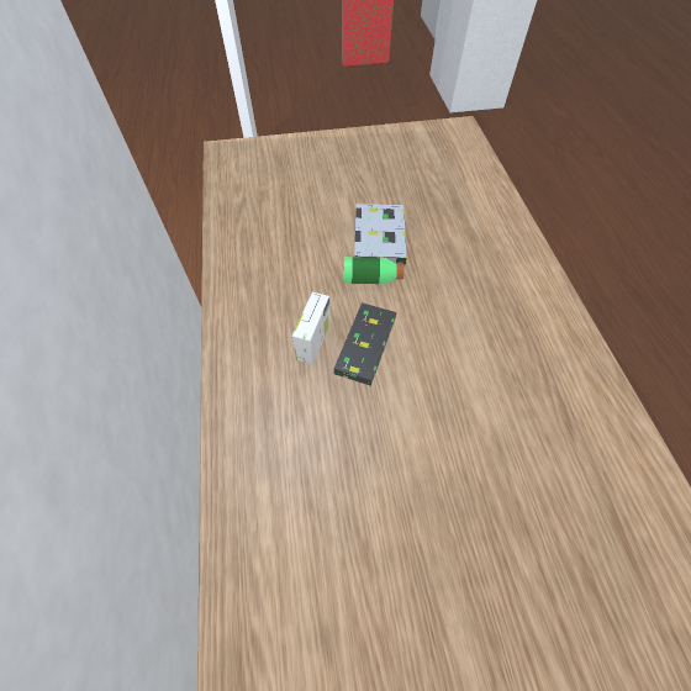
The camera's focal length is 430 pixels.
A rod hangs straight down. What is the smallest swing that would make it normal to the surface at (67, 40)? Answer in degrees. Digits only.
90

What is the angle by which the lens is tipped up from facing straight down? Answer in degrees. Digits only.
32

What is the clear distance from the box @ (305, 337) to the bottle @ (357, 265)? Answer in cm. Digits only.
8

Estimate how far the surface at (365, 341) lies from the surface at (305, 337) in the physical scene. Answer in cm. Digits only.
12

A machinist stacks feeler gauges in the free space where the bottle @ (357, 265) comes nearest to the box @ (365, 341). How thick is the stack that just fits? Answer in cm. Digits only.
5

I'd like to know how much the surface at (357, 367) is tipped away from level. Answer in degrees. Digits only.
0

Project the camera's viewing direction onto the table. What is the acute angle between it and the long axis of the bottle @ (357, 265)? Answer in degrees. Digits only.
89

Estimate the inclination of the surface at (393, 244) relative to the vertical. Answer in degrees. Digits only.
90

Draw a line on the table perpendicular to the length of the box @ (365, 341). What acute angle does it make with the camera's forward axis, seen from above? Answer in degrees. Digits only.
70

